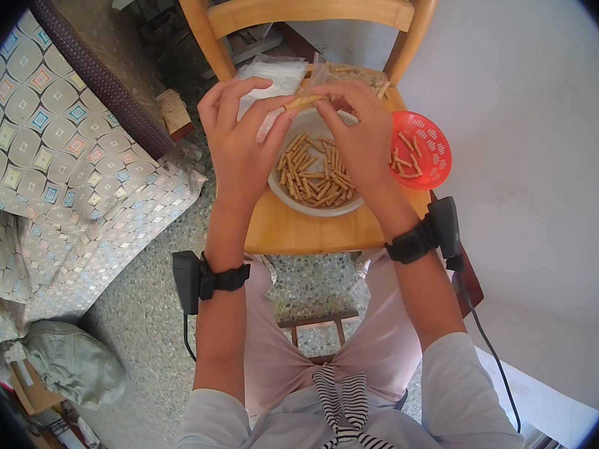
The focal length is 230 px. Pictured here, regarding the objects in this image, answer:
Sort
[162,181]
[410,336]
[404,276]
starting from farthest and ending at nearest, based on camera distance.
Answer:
[162,181] → [410,336] → [404,276]

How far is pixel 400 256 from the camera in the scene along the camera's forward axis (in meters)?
0.259

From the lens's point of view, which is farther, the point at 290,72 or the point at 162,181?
the point at 162,181

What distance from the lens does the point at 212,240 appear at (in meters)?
0.256

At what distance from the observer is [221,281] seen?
0.805ft

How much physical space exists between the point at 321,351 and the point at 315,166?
2.363 feet

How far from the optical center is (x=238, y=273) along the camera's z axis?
0.269 meters

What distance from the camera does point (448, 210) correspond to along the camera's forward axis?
0.229 m

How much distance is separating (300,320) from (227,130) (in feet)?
2.588

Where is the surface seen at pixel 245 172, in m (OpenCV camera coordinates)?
(-0.054, -0.052, 0.221)

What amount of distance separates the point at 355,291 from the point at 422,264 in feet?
2.010

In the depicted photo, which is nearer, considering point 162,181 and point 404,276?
point 404,276

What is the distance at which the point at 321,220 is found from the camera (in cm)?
40.6

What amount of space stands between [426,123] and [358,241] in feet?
0.942

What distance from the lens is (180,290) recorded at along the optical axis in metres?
0.225

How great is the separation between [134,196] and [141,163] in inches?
7.22

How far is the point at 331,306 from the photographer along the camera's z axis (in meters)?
0.819

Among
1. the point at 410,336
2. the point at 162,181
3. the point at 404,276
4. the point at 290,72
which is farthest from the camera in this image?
the point at 162,181

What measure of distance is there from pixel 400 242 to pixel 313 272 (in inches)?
23.80

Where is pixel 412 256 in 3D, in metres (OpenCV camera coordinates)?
(0.135, 0.038, 0.250)

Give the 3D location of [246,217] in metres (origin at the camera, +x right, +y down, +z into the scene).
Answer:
(-0.061, -0.008, 0.259)

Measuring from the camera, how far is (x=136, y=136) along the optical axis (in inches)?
13.35
